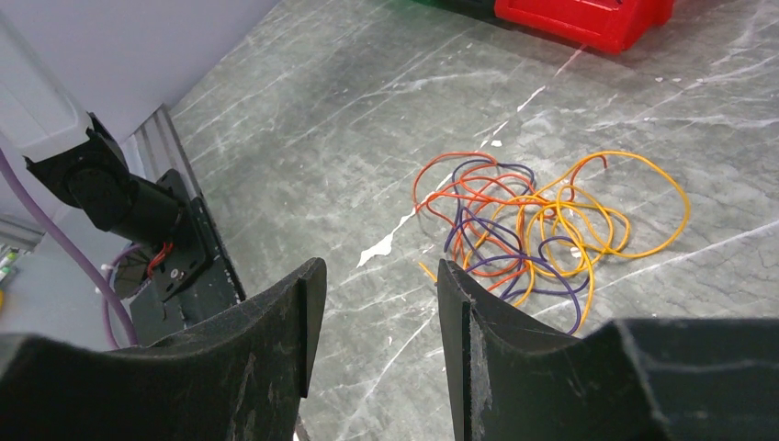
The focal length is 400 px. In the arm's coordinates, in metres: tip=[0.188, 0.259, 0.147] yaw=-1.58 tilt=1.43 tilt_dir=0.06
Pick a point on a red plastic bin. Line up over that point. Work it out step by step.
Red plastic bin: at (604, 23)
Spot straight below the gripper: (482, 349)
Offset right in the image ≈ 0.125 m
Offset up in the image ≈ 0.204 m
Image right, in the arm's axes = (cos(yaw), sin(yaw)) = (cos(-1.58), sin(-1.58)) = (-0.009, -1.000)
Image up, in the arm's axes = (-sin(yaw), cos(yaw)) = (1.000, -0.009)
Move = offset right × image right + offset up × image up = 0.125 × (-0.009, -1.000) + 0.204 × (1.000, -0.009) = (0.203, -0.127) m
Goal = tip + move = (0.188, 0.259) + (0.203, -0.127) = (0.391, 0.132) m
Length of the move = √(0.203² + (-0.127)²) = 0.239 m
Lined up already (within 0.02 m)? 0.239 ≥ 0.02, so no
